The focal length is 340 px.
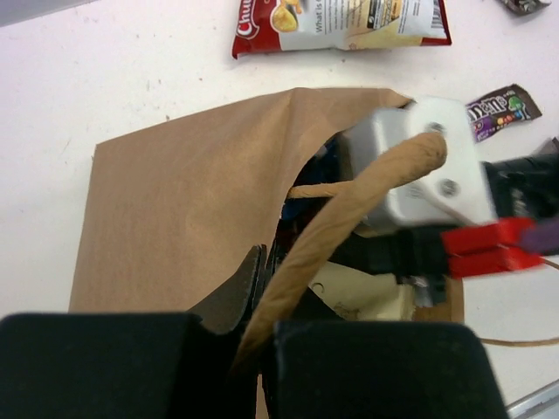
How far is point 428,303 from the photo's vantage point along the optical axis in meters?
0.158

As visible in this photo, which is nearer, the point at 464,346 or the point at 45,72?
the point at 464,346

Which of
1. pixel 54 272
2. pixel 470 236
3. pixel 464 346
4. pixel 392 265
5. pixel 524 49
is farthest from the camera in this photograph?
pixel 524 49

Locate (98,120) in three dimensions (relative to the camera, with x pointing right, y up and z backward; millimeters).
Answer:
(-245, 121, -442)

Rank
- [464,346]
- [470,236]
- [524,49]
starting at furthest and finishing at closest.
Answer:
[524,49], [470,236], [464,346]

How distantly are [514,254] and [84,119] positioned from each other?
1.624 feet

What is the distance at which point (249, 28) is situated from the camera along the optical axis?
0.422m

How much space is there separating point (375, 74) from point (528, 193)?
14.36 inches

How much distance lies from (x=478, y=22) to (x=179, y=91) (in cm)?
45.4

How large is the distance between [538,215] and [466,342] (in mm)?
168

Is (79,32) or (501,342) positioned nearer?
(501,342)

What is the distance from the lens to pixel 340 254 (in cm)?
20.3

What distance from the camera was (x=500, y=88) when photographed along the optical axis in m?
0.484

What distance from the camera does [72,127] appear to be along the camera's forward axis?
437mm

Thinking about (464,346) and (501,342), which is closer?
(464,346)

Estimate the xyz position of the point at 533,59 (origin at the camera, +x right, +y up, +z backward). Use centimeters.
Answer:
(37.0, 22.7, -50.2)

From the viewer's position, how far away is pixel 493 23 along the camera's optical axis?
1.671 feet

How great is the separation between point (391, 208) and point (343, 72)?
0.421 metres

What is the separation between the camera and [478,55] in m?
0.497

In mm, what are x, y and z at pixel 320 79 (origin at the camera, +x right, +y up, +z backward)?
(50, 185, -474)

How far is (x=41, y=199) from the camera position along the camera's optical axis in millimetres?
418

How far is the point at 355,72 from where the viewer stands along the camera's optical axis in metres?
0.479

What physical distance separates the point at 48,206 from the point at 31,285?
0.096 metres
